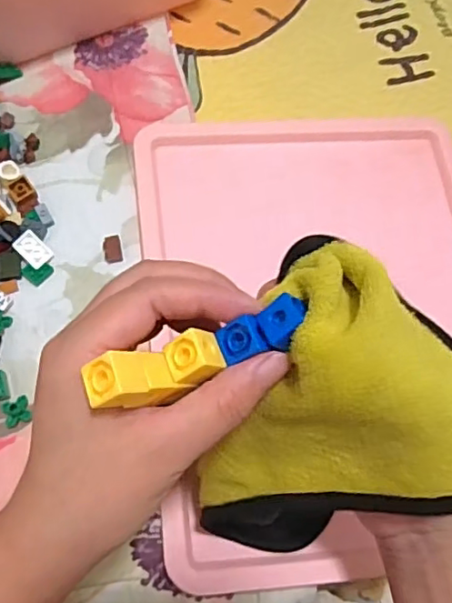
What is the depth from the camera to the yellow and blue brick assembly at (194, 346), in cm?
21.9
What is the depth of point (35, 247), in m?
0.390
